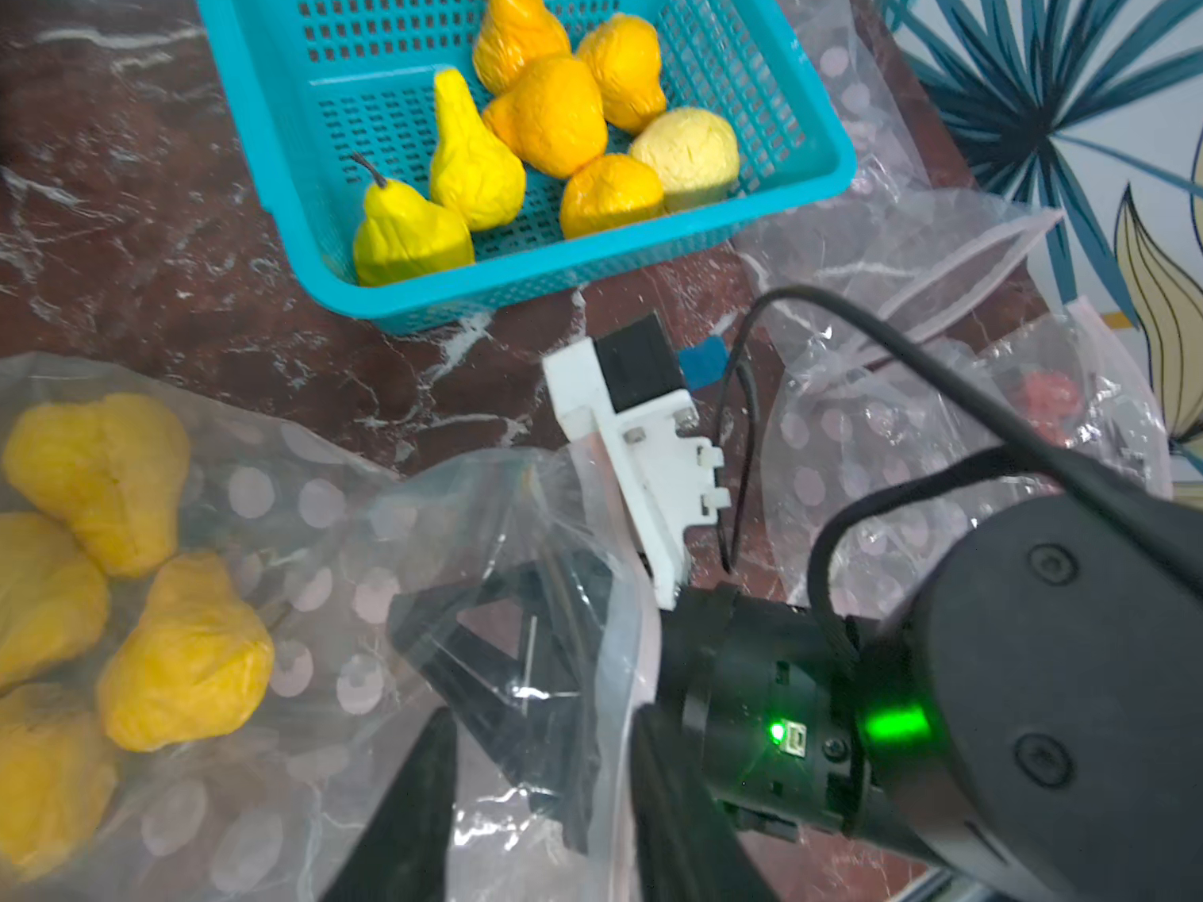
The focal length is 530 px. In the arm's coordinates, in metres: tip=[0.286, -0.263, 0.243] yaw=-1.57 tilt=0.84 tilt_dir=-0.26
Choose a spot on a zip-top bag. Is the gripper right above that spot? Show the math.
Zip-top bag: pixel (313, 527)
Spot straight below the gripper: (432, 652)
Offset right in the picture ≈ -0.071 m
Offset up in the picture ≈ 0.064 m
Picture right, in the arm's axes = (cos(yaw), sin(yaw)) = (cos(-1.57), sin(-1.57)) = (0.001, -1.000)
Picture up, in the arm's axes = (-sin(yaw), cos(yaw)) = (1.000, 0.001)
Move = offset right * picture right + offset up * picture up = -0.071 * (0.001, -1.000) + 0.064 * (1.000, 0.001) = (0.064, 0.071) m
New position = tip + move = (0.286, -0.263) + (0.064, 0.071) = (0.350, -0.192) m
Distance to move = sqrt(0.064^2 + 0.071^2) = 0.096 m
Lined up (within 0.02 m)? 0.096 >= 0.02, so no
